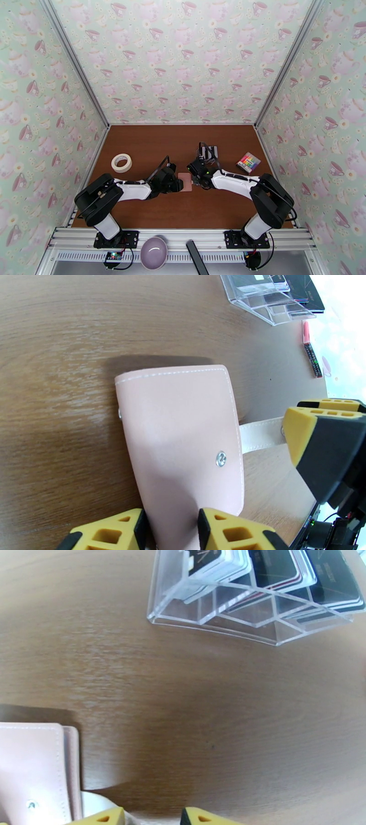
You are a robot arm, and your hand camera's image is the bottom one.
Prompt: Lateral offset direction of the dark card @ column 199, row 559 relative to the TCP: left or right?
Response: right

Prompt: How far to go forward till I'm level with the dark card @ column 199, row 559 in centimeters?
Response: 5.9cm

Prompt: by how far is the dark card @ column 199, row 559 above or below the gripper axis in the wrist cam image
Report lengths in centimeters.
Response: up 11.1cm

